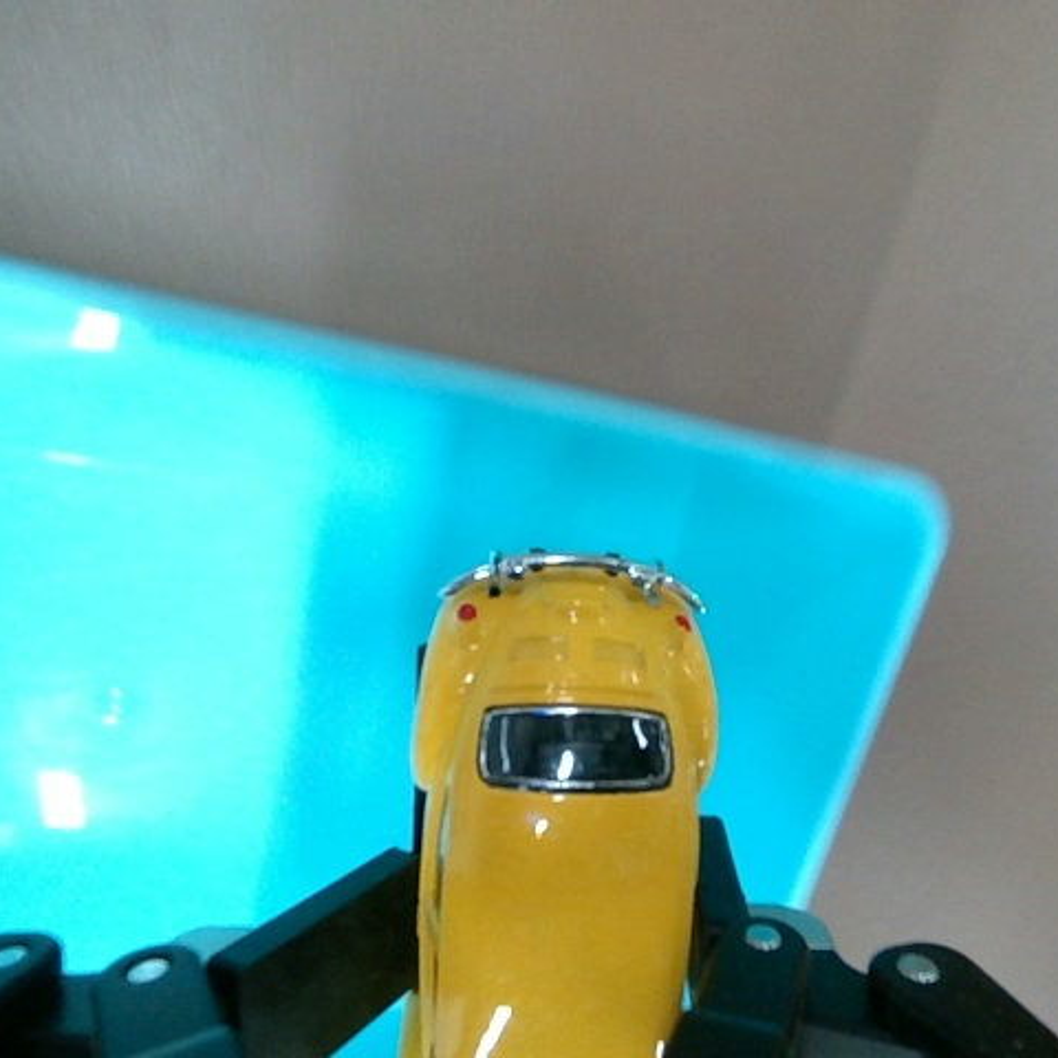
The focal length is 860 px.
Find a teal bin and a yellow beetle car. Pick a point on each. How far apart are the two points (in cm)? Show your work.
Teal bin: pixel (181, 523), depth ~ 21.5 cm
Yellow beetle car: pixel (567, 699), depth ~ 11.5 cm
Offset in the image plane ~ 10.5 cm
Depth offset = 21.5 - 11.5 = 10.0 cm
Total distance = sqrt(offset in the image plane**2 + depth offset**2) = sqrt(10.5**2 + 10.0**2) = 14.5 cm
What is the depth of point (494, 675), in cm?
11.9
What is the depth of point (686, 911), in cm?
11.7
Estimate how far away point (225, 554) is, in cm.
22.0
